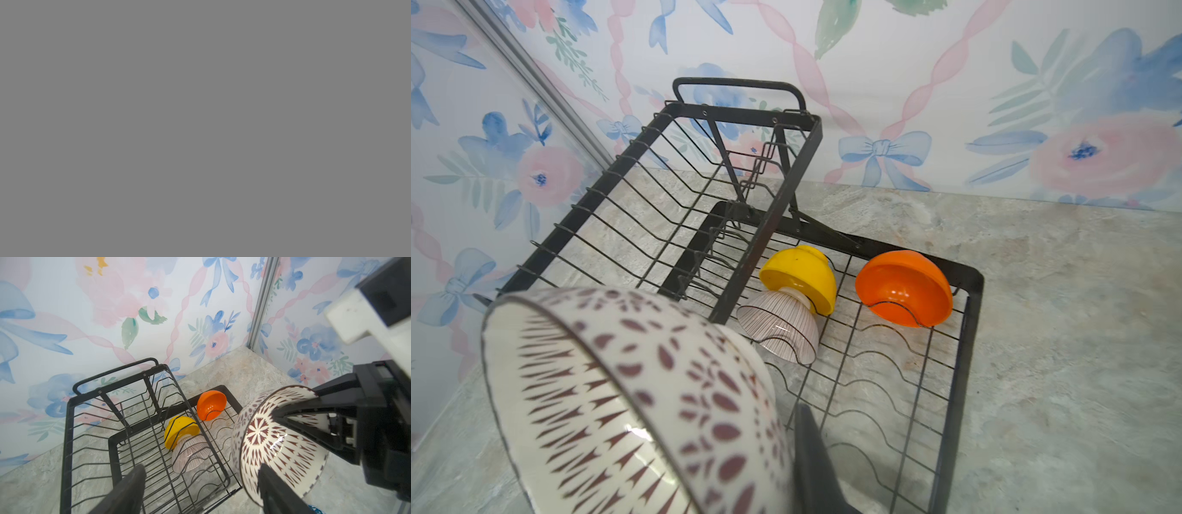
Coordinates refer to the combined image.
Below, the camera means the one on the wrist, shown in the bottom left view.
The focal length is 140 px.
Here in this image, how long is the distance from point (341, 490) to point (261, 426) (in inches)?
17.27

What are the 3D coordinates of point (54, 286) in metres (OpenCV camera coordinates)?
(-0.297, -0.193, 0.288)

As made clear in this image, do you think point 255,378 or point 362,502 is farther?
point 255,378

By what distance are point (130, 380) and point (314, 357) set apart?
2.263ft

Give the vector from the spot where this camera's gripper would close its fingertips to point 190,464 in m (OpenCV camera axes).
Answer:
(-0.033, 0.157, 0.331)

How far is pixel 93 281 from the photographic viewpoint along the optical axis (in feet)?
1.04

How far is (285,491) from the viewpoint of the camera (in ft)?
0.23

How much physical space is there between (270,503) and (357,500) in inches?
20.96

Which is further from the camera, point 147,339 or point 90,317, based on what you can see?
point 147,339

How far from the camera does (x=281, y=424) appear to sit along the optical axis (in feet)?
0.56

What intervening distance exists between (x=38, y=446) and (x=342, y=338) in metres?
0.74

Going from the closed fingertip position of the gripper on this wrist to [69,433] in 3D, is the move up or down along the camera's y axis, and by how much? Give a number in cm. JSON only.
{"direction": "down", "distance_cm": 2.1}

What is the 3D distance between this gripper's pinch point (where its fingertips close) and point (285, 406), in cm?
12.7

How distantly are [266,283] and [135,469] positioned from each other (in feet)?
2.48

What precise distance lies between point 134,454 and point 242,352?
647 mm

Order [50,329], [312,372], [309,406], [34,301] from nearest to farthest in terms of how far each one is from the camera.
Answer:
[309,406], [34,301], [50,329], [312,372]

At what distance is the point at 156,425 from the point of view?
500 mm

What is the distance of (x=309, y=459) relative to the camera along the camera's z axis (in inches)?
6.39

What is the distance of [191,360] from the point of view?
0.63 m

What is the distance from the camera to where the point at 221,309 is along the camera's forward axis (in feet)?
1.87

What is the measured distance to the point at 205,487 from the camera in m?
0.40

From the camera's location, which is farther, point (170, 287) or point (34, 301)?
point (170, 287)

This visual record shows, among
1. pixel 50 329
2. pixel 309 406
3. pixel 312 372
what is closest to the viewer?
pixel 309 406

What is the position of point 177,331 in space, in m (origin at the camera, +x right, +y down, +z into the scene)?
(-0.088, -0.192, 0.511)

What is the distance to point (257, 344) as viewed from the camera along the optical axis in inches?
31.52

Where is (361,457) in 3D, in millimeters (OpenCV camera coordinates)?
(139, 56, 125)

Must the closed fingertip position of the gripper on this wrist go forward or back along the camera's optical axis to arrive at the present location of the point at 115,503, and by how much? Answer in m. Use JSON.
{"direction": "back", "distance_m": 0.031}
